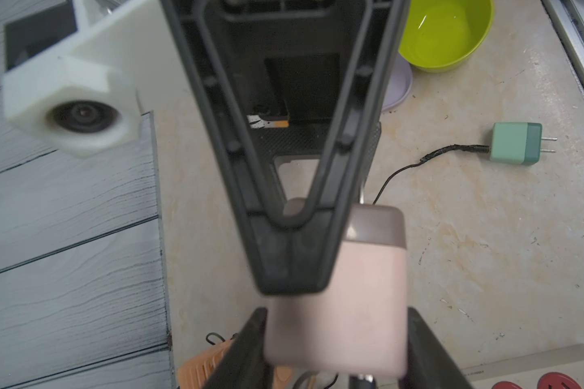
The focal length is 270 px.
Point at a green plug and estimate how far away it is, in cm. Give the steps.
Location: (516, 146)
Endpoints: (522, 163), (524, 122)
Size in pixels = √((524 - 522)² + (163 - 122)²) = 41 px
True size ≈ 4.2 cm
Distance = focal length × true size / size in pixels = 270 × 4.2 / 41 = 27.7 cm
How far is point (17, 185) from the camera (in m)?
0.406
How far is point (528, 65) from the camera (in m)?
0.323
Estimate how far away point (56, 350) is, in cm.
38.6
